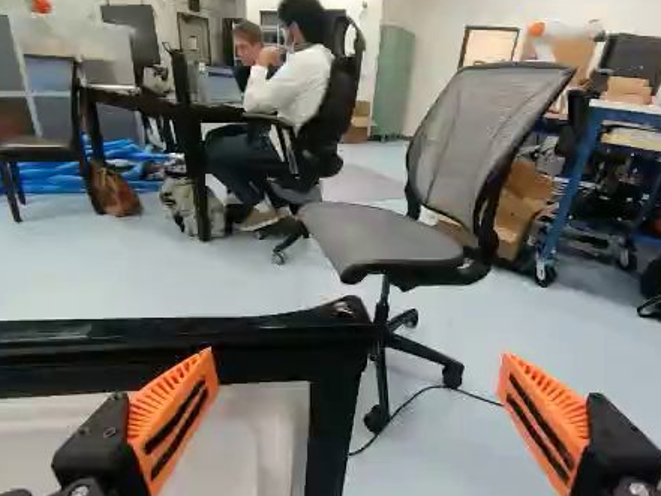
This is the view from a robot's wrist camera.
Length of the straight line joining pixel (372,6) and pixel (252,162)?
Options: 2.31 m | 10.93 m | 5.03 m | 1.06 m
5.03 m
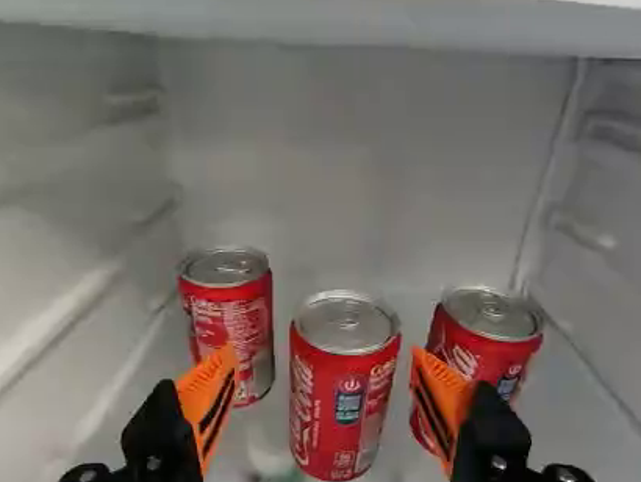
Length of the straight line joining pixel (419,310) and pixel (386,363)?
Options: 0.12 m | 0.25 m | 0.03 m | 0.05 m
0.25 m
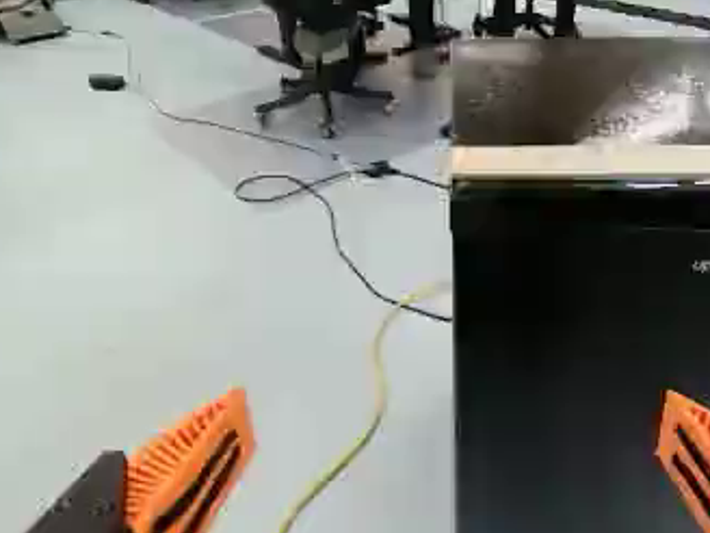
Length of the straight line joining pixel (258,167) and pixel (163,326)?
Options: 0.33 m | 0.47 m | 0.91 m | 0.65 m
0.91 m
